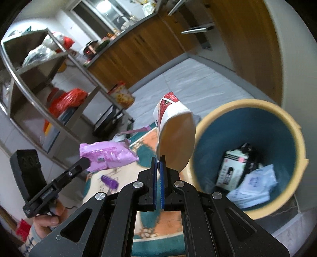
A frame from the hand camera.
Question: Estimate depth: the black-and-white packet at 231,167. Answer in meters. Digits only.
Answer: 0.312

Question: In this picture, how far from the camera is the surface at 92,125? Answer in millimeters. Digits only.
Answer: 1088

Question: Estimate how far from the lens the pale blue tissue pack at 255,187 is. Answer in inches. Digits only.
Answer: 7.3

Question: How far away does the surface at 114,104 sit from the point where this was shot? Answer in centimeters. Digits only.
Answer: 96.6

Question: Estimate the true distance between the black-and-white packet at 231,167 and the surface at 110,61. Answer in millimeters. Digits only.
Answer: 1709

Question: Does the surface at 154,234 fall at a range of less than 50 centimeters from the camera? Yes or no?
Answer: yes

